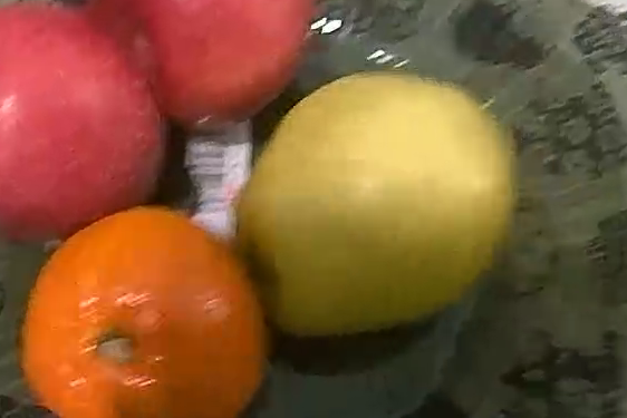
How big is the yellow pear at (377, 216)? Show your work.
Physical size ≈ 6.7 cm
Endpoints: (359, 73), (392, 325)
Size in the image = √((392 − 359)² + (325 − 73)²) = 254 px
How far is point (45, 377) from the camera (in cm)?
15.5
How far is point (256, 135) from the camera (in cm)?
23.2
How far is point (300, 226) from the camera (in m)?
0.163
